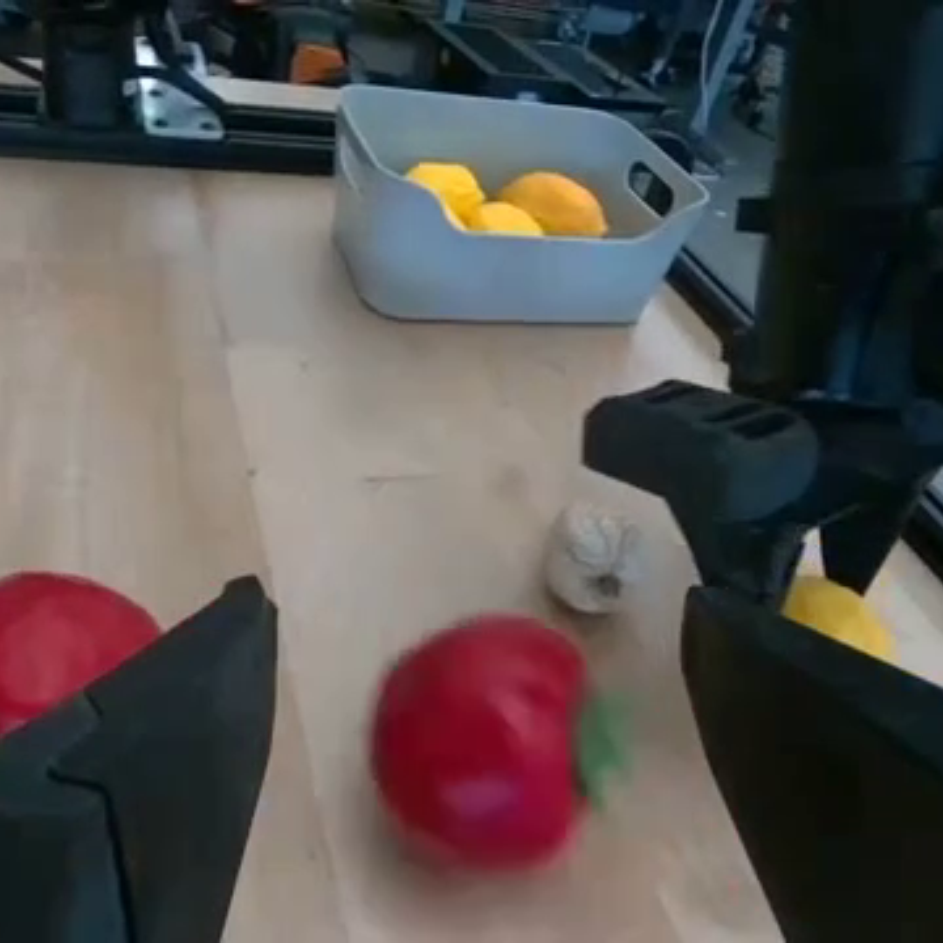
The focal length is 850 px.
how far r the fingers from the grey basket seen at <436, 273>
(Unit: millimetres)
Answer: 358
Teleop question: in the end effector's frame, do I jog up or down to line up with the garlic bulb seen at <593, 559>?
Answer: down
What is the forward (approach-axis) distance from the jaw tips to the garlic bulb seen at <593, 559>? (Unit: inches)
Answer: 7.2
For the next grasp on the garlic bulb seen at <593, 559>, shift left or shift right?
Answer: right
